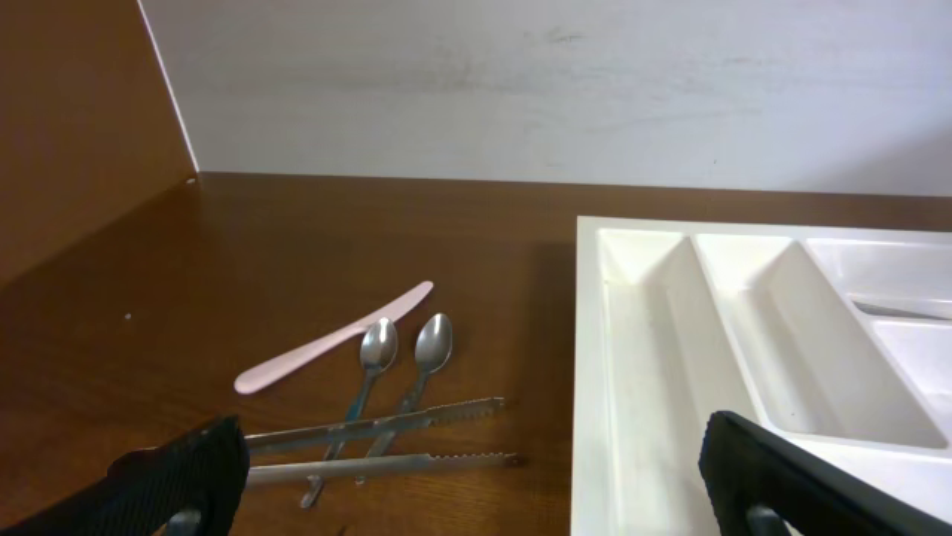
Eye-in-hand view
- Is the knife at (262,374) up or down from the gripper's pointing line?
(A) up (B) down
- (B)
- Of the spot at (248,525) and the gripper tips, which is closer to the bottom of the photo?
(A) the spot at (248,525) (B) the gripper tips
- (A)
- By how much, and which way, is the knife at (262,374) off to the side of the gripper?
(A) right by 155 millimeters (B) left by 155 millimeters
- (B)
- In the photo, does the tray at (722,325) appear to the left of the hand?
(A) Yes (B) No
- (B)
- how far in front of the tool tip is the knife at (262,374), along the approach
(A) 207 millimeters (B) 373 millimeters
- (A)
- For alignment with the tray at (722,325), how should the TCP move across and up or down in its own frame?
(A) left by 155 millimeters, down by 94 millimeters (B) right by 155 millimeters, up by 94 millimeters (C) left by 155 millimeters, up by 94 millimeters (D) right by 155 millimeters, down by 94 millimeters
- (D)
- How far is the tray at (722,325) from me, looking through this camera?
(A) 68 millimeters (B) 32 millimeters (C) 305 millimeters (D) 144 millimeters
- (C)
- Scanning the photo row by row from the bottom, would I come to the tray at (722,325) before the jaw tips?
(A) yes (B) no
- (B)
